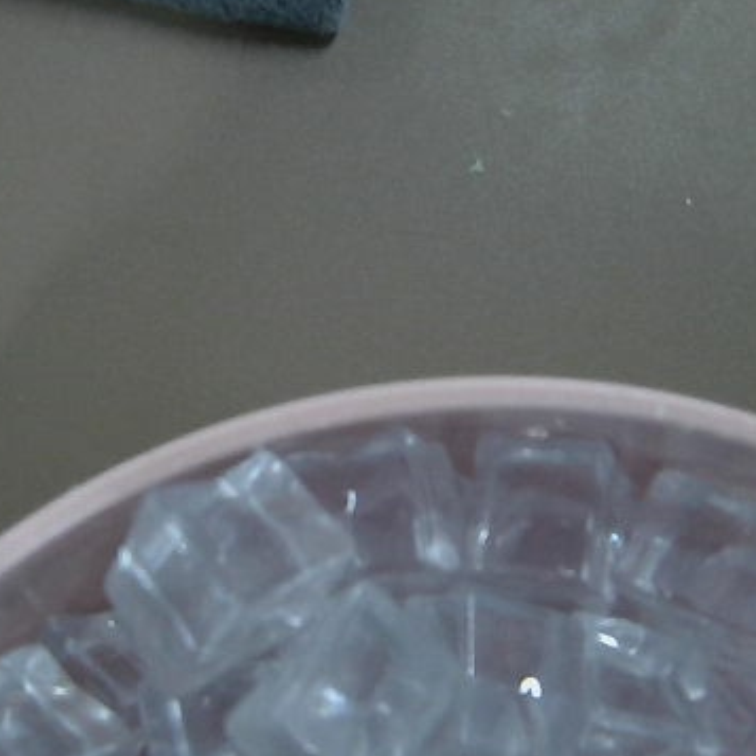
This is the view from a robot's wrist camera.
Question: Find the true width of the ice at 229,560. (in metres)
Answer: 0.035 m.

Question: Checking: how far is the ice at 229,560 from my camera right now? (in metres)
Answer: 0.152 m.

